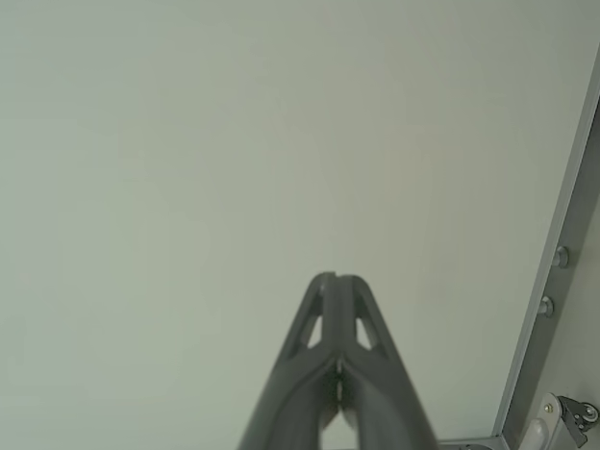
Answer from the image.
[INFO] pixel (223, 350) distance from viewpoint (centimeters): 78.3
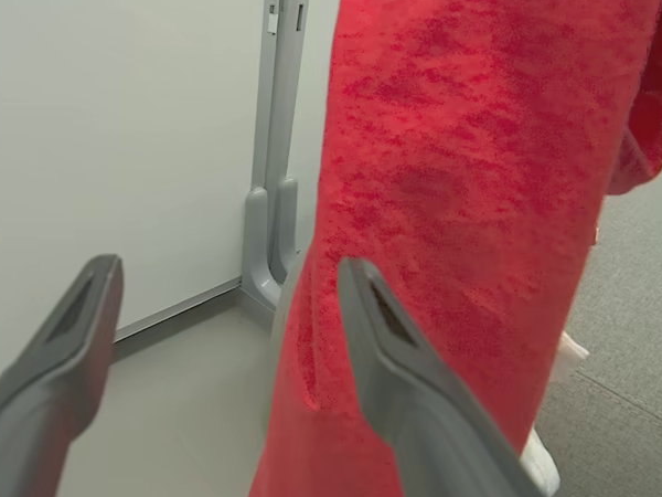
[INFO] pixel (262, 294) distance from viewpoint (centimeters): 88.3
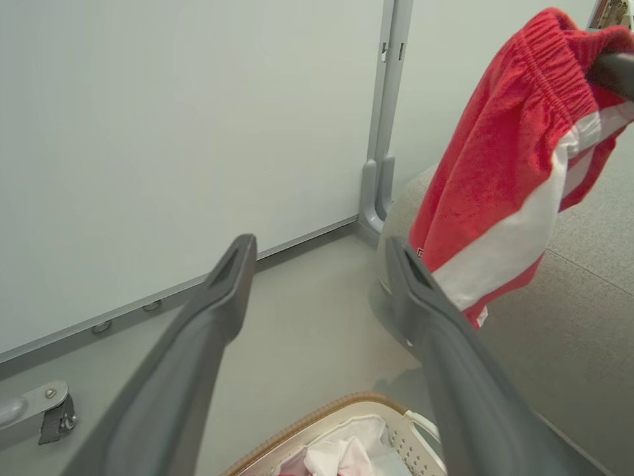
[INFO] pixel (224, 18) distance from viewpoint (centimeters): 46.9
